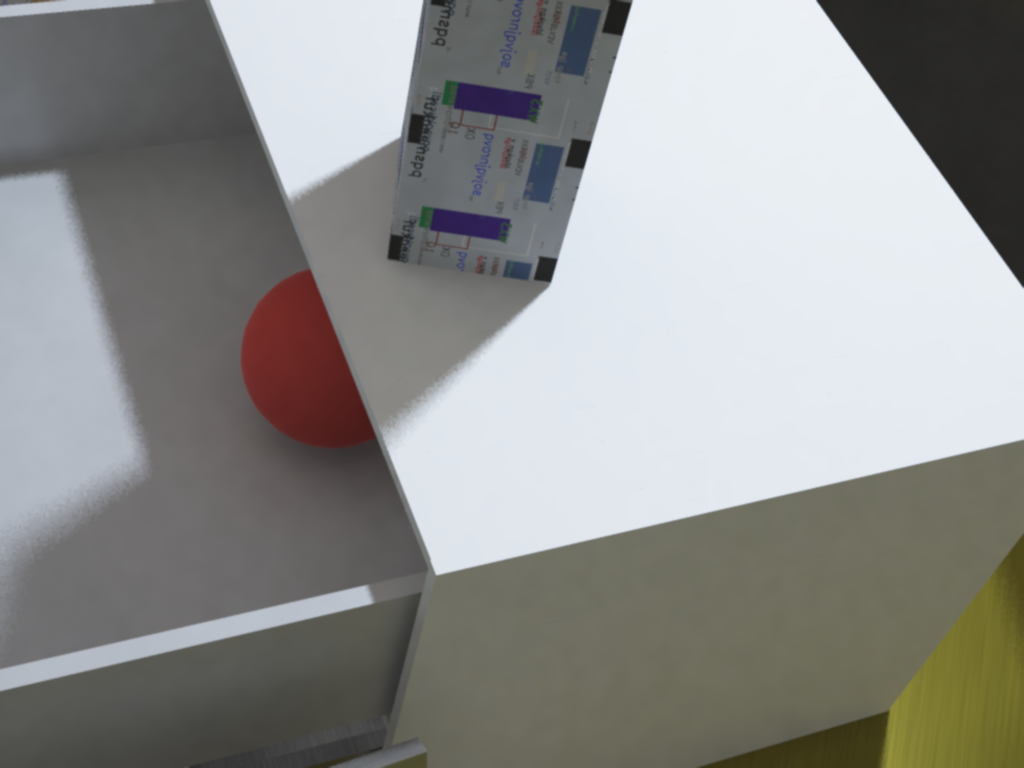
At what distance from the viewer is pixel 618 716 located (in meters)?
0.720

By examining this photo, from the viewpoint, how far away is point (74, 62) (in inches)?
30.44

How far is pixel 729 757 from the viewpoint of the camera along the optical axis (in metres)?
0.821

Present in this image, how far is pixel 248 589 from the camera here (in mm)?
678

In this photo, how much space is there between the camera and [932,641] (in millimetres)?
794

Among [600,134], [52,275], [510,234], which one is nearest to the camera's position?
[510,234]

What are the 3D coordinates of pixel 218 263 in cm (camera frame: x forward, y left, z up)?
(79.1, 14.6, 6.0)

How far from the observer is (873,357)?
0.657 m

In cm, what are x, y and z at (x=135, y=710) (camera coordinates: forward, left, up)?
(57.5, 13.6, -11.8)

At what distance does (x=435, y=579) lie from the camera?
0.555m

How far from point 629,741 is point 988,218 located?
768 millimetres

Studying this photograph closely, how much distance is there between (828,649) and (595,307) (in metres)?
0.220

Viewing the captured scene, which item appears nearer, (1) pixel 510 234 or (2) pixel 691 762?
(1) pixel 510 234

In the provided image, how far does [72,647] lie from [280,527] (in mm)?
103

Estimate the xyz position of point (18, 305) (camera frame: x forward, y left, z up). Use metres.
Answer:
(0.752, 0.233, 0.037)

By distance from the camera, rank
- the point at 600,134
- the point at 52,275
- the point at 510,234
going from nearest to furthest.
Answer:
the point at 510,234 < the point at 600,134 < the point at 52,275

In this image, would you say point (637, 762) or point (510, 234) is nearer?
point (510, 234)

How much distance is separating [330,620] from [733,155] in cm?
29.1

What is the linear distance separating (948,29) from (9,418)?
0.825m

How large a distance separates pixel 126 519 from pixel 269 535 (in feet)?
0.202

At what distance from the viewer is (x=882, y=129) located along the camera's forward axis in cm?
75.2

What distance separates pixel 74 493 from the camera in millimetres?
693
